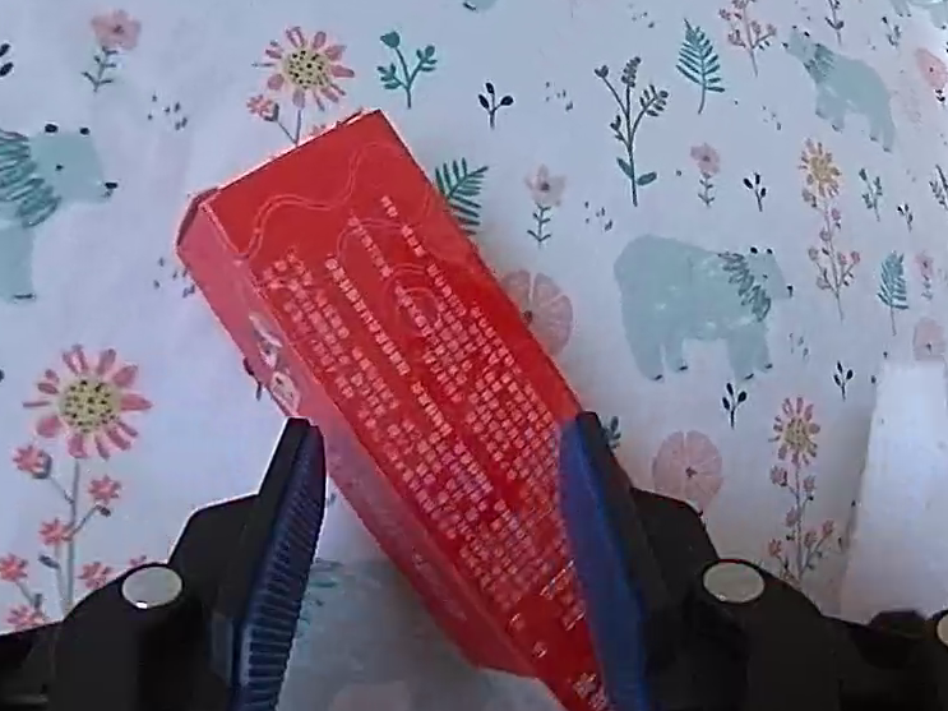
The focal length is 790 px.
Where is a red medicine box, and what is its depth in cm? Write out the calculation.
Position in the image: (336, 264)
Endpoints: (363, 519), (565, 383)
Size in pixels = √((565 - 363)² + (519 - 383)²) = 244 px
Real size ≈ 4.5 cm
Depth = focal length · real size / size in pixels = 790 · 4.5 / 244 = 14.6 cm
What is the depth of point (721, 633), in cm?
7.1
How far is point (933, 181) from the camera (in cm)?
28.1
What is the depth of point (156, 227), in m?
0.14
